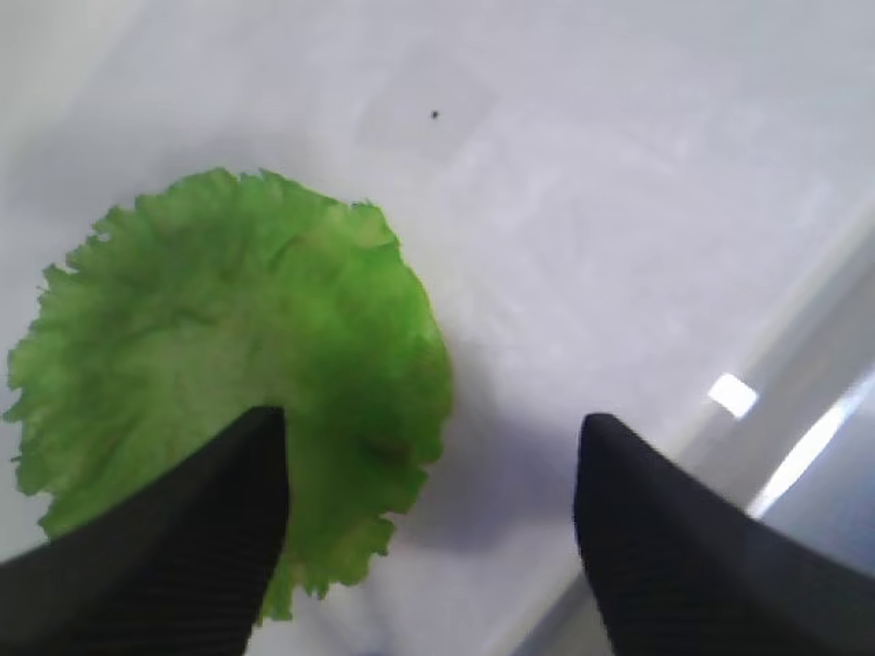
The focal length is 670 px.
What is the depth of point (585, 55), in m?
0.183
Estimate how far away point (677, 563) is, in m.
0.078
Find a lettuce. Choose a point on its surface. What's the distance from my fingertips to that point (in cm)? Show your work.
Where the fingertips would meet: at (439, 444), depth ≈ 12.2 cm
Lettuce: at (204, 340), depth ≈ 17.5 cm
Forward = object depth − fingertip depth = 17.5 − 12.2 = 5.3 cm
Right of the fingertips ≈ -6.2 cm
Down from the fingertips ≈ -1.6 cm
Straight-line distance = √(forward² + right² + down²) = √(5.3² + (-6.2)² + (-1.6)²) = 8.3 cm
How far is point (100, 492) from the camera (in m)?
0.175
